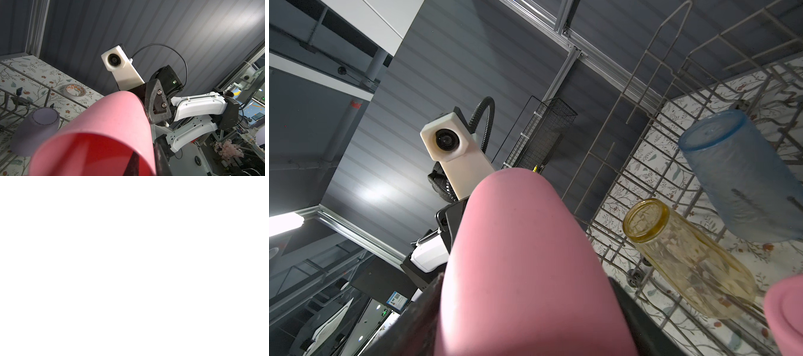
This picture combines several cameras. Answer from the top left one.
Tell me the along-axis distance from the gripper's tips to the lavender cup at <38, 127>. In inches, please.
Around 4.3 inches
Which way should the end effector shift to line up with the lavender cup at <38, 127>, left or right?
Left
